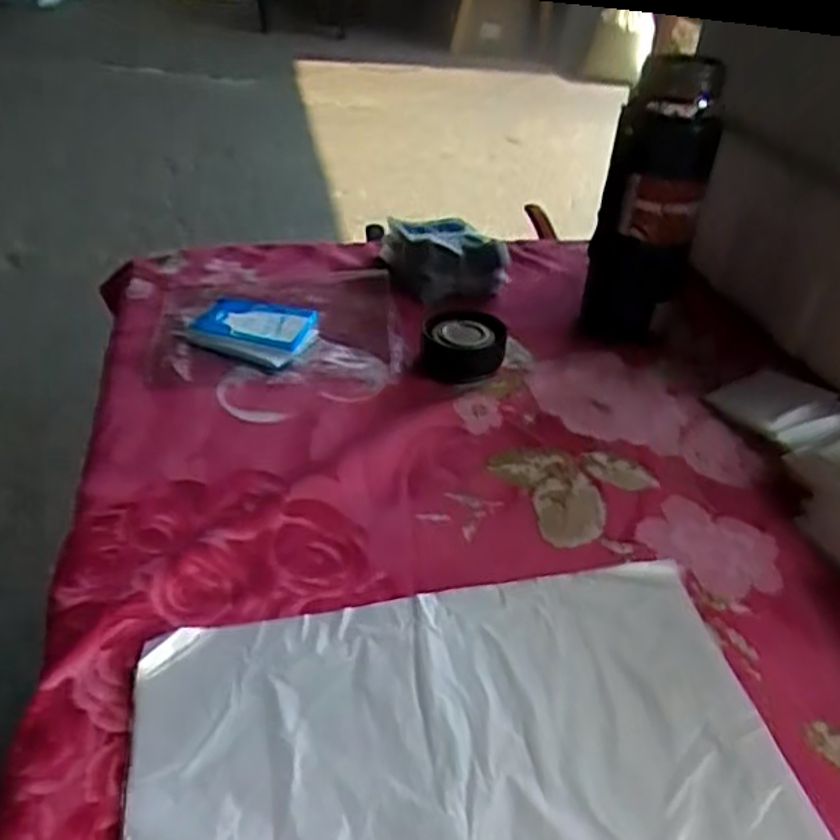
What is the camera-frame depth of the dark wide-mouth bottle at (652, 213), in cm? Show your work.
Edges: (688, 54), (620, 339)
Physical size across the view ≈ 23.7 cm
Size in pixels = √((688 - 620)² + (339 - 54)²) = 293 px
Focal length ≈ 800 px
Depth = focal length × physical size / size in pixels = 800 × 23.7 / 293 = 64.7 cm
